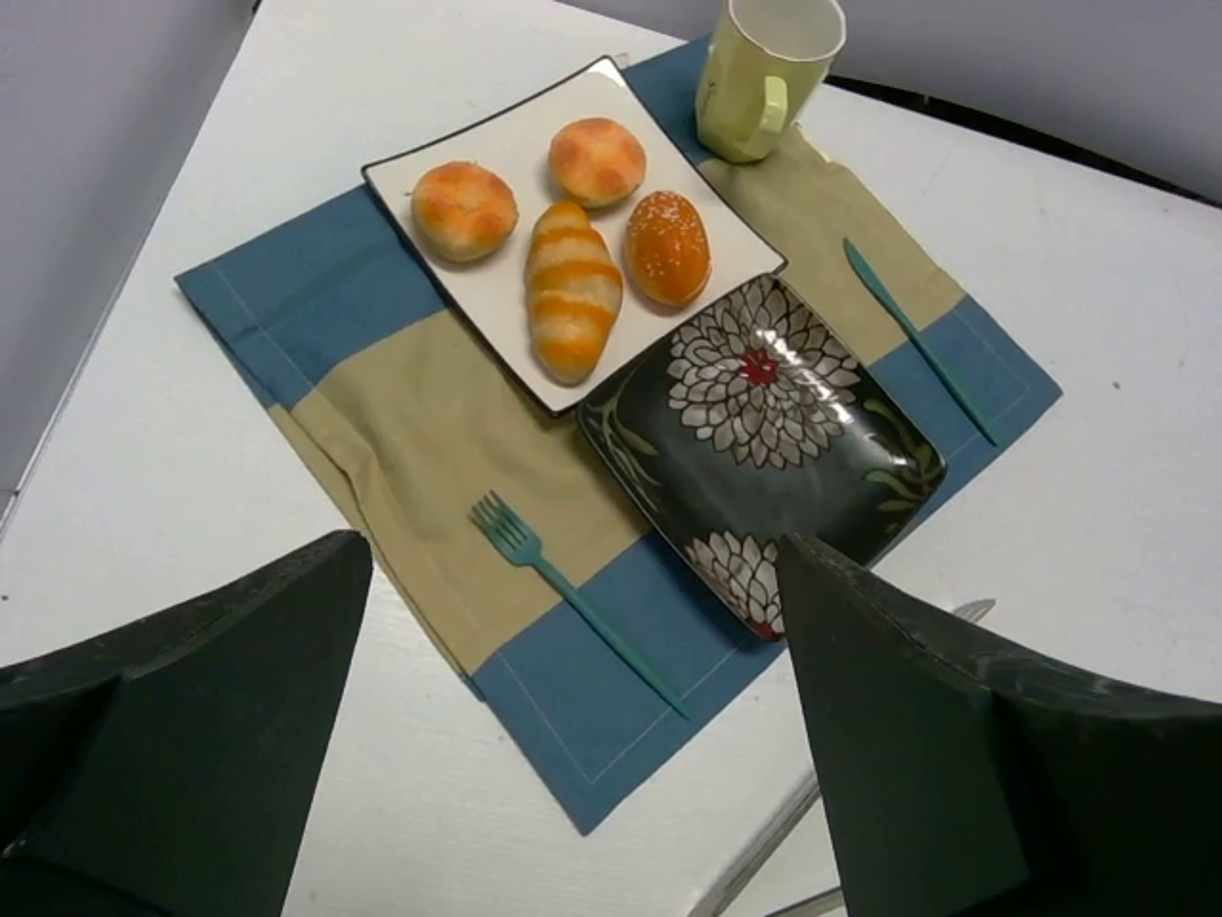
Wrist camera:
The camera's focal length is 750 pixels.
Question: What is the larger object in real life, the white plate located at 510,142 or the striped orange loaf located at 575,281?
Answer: The white plate.

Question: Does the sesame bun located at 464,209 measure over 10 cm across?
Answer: No.

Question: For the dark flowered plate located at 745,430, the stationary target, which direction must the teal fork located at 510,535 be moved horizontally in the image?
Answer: Right.

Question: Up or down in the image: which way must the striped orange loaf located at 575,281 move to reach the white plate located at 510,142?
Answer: Up.

